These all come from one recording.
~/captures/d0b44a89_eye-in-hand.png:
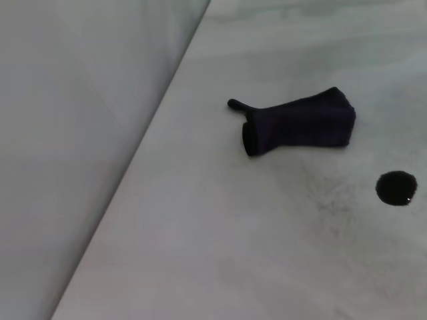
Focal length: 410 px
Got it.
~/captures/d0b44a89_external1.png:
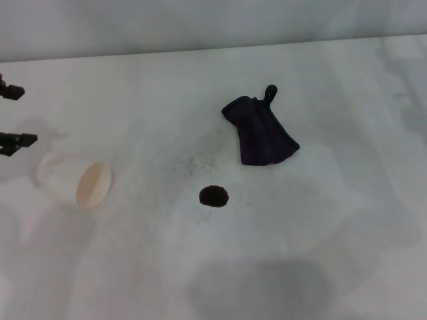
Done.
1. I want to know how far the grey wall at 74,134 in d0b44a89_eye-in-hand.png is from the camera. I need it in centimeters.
42.8 cm.
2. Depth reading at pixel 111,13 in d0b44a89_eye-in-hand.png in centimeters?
47.2 cm.
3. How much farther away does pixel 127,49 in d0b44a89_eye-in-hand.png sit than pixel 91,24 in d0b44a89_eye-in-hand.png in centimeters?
6.6 cm.
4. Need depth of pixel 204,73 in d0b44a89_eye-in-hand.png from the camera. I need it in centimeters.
59.0 cm.
